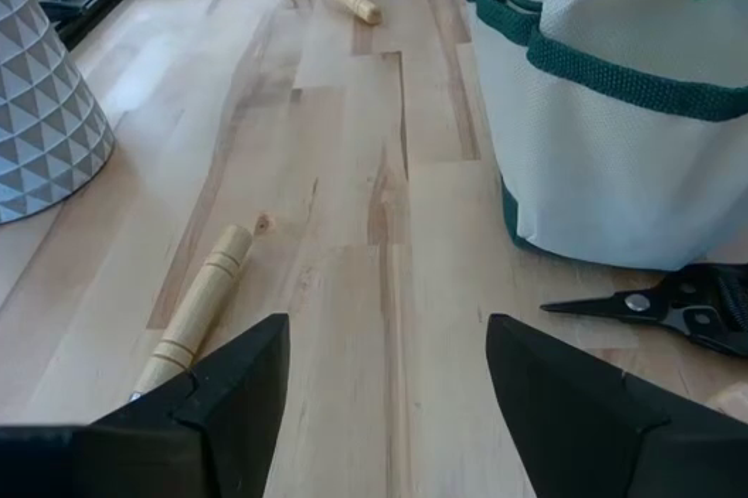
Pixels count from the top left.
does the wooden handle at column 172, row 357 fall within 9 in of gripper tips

yes

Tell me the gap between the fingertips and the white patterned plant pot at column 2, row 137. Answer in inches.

11.0 in

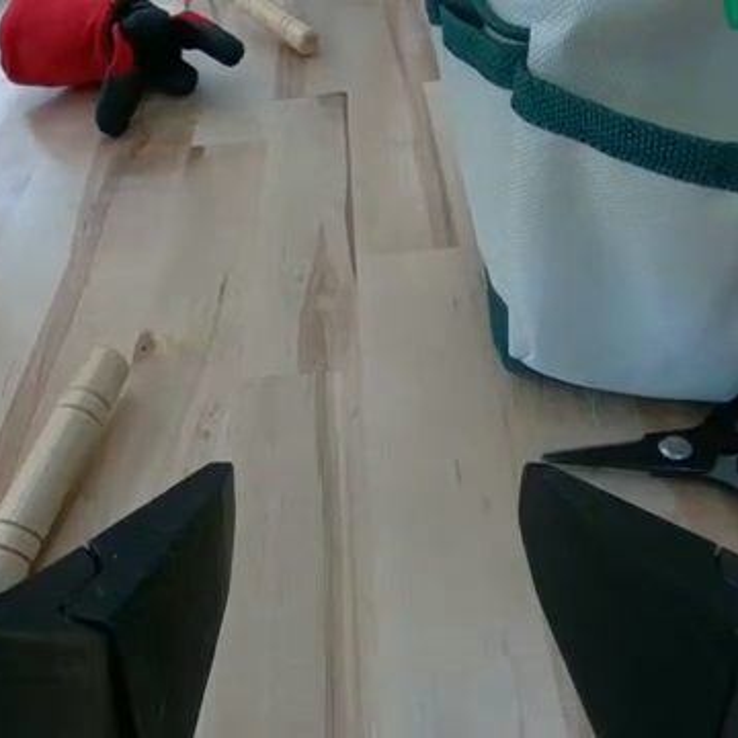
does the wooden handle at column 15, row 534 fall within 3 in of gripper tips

no

